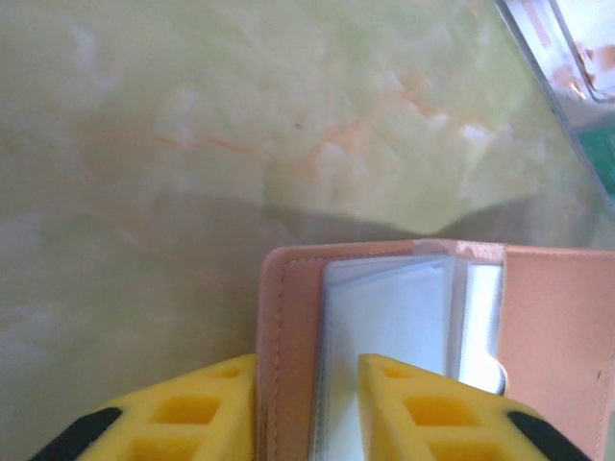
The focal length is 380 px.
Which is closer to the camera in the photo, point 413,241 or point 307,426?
point 307,426

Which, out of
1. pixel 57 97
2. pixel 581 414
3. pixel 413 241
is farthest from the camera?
pixel 581 414

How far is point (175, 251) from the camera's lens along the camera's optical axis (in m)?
0.082

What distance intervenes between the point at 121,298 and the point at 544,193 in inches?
7.15

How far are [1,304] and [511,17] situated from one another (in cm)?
17.8

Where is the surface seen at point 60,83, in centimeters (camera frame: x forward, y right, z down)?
(6.8, -4.5, -2.7)

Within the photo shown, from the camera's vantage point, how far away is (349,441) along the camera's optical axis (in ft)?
0.321

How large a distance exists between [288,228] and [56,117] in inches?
2.15

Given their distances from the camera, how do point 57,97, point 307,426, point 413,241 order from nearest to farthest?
point 57,97, point 307,426, point 413,241

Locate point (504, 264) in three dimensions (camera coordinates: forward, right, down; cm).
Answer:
(13.0, 6.8, 1.2)

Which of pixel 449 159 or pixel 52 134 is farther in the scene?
pixel 449 159

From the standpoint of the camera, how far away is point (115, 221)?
0.075m

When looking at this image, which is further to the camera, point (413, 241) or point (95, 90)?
point (413, 241)

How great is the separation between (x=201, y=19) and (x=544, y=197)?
16.8 cm

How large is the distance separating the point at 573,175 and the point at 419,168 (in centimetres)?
12.0

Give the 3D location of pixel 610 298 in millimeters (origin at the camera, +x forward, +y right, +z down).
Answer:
(142, 115, 26)

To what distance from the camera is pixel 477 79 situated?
0.138 m

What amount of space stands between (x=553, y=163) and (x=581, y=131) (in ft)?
0.071

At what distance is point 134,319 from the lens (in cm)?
7.9

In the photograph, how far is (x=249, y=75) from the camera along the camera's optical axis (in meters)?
0.088

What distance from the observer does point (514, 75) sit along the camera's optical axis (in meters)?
0.151

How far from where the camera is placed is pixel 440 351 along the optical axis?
0.408ft

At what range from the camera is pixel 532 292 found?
133 mm
